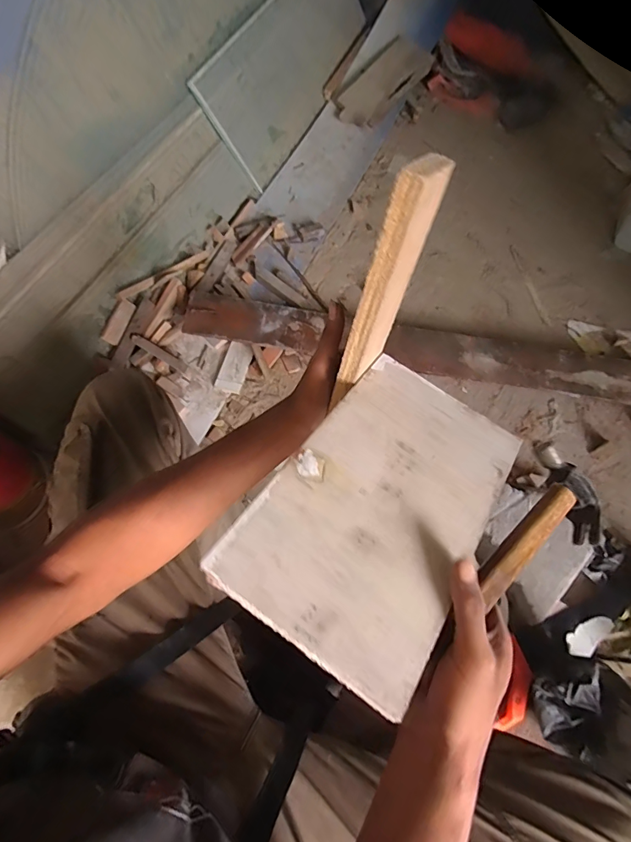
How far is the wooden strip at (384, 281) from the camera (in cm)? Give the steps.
Endpoints: (431, 153), (331, 409)
Actual size ≈ 21.9 cm
Size in the image = √((431 − 331)² + (409 − 153)²) = 275 px
Focal length ≈ 420 px
Depth = focal length × actual size / size in the image = 420 × 21.9 / 275 = 33.4 cm
